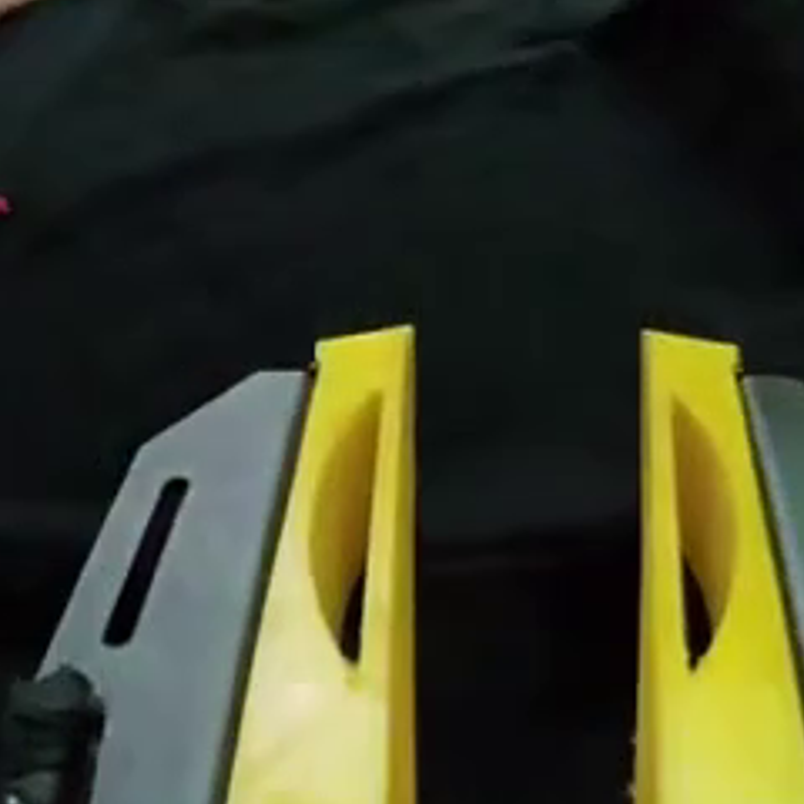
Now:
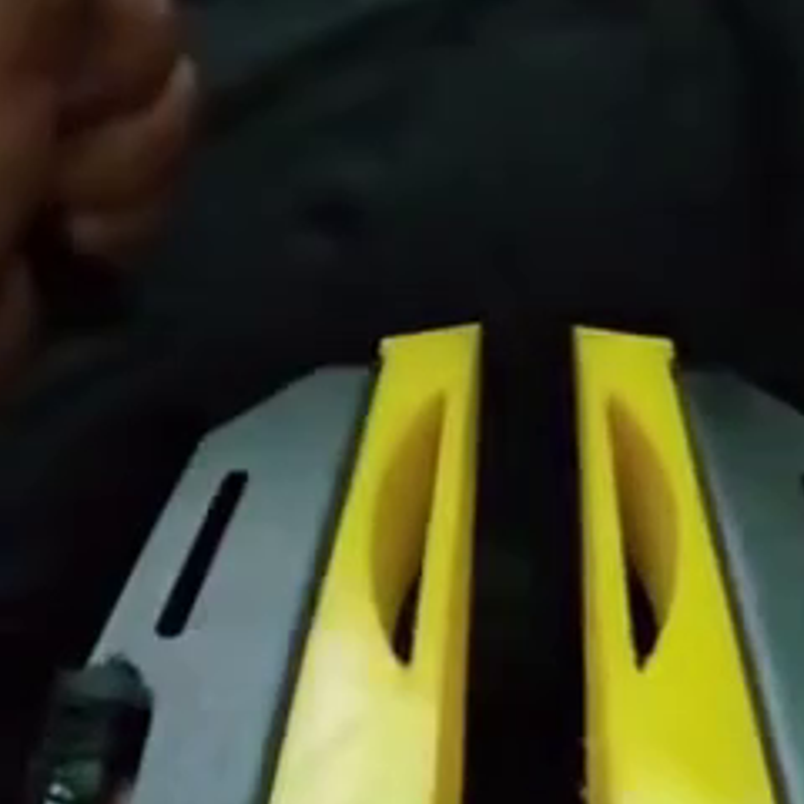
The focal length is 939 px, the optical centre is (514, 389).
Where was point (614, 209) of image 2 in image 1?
[670, 261]
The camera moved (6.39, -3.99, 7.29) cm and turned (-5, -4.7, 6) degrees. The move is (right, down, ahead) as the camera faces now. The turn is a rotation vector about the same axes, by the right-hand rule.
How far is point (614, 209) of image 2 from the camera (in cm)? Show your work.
Match in image 1: (670, 261)
Lens distortion: small
Without the rotation = (670, 261) rotated by (5, 4.7, -6) degrees = (734, 153)
Shift in x = 734 - 614 = 120 px
Pixels from centre = 734 - 514 = 220 px
Depth = (focal length × move right - pixels from centre × move ahead) / shift = (939 × 6.39 - 220 × 7.29) / 120 = (6000.21 - 1603.8) / 120 = 4396.41 / 120 = 36.6 cm
